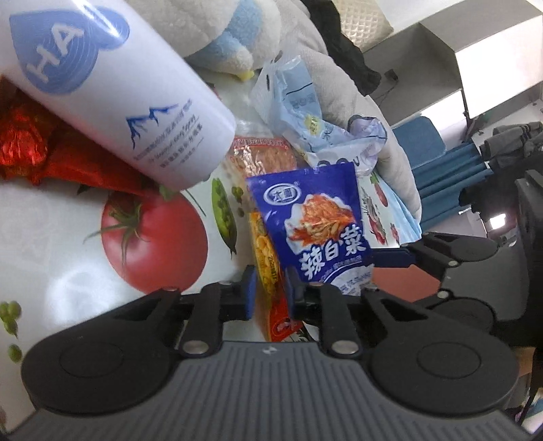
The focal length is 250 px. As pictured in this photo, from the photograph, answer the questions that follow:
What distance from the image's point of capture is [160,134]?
3.79 inches

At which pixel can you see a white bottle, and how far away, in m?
(112, 91), 0.073 m

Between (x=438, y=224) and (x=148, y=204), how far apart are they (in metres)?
2.513

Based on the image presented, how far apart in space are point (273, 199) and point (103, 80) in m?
0.124

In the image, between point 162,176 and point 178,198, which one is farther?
point 178,198

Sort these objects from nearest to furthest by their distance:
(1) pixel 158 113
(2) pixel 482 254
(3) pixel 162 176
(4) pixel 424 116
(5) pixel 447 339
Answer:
(5) pixel 447 339
(1) pixel 158 113
(3) pixel 162 176
(2) pixel 482 254
(4) pixel 424 116

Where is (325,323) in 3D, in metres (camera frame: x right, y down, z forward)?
(0.017, 0.034, 0.072)

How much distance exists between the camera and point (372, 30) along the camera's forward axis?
4.409 feet

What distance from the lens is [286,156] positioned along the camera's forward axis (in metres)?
0.260

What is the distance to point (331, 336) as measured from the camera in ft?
0.212

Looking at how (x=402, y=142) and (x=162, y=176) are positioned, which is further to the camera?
(x=402, y=142)

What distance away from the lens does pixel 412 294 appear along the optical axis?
9.71 inches

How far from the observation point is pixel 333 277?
190mm

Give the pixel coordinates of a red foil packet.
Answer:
(51, 149)

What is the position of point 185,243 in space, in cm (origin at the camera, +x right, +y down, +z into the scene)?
(-5.1, 1.8, 14.2)

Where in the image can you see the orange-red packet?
(267, 271)

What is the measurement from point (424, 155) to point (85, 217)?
183.3 centimetres

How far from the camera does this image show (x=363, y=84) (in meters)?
0.566

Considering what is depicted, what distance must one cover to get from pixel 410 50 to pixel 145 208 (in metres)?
2.163

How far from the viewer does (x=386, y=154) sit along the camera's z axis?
0.592 meters
